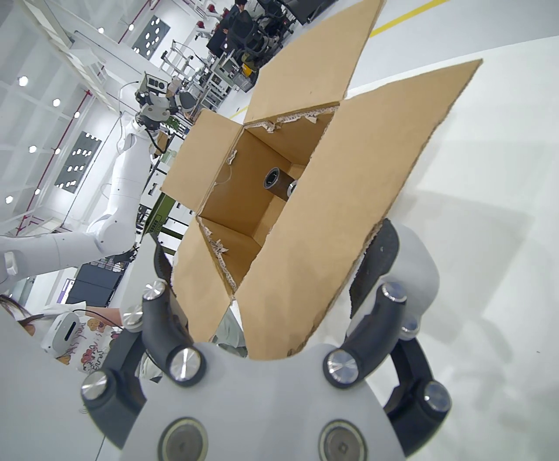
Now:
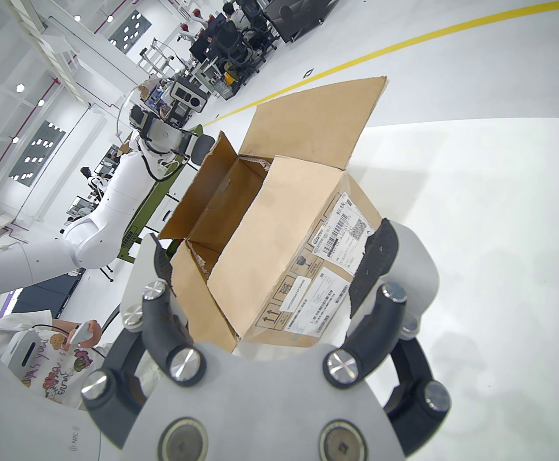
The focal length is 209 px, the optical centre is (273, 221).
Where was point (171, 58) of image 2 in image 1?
[191, 58]
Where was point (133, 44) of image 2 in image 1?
[155, 50]
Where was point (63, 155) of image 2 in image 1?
[101, 162]
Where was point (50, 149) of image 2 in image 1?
[89, 157]
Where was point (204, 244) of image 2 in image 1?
[216, 220]
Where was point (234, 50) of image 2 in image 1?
[250, 40]
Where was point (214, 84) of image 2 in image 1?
[233, 78]
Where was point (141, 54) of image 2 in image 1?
[162, 57]
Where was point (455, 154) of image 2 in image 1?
[486, 85]
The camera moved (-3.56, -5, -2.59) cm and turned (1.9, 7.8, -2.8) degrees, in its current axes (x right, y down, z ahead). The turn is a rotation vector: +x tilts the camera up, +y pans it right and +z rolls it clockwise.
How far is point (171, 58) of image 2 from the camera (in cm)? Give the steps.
In image 1: (191, 58)
Lens distortion: too large to triangulate
Depth by eye ≈ 478.0 cm
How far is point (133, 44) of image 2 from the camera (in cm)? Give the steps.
In image 1: (155, 50)
Lens distortion: too large to triangulate
Depth by eye ≈ 484.7 cm
